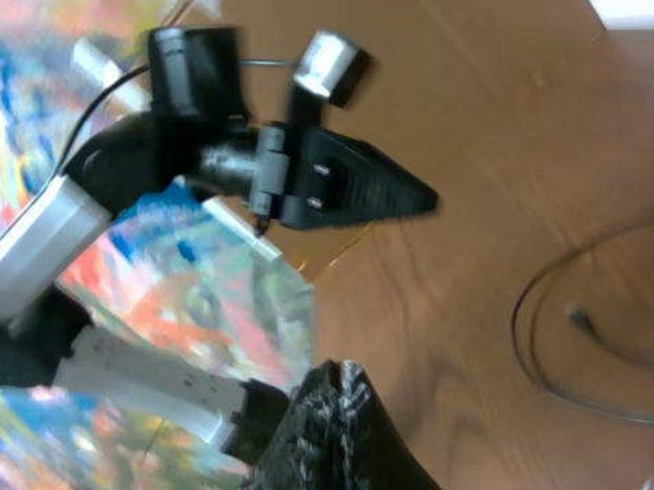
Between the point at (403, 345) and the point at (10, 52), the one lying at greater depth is the point at (10, 52).
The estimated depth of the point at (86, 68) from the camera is 94.6 centimeters.
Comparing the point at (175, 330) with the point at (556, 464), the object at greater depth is the point at (175, 330).
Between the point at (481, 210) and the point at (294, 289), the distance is 52.9 centimeters.
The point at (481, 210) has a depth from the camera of 72.6 centimeters.
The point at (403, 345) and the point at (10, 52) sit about 100.5 centimeters from each other.
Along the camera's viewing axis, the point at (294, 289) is 110.1 centimeters out.
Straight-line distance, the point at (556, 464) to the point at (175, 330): 97.1 centimeters.
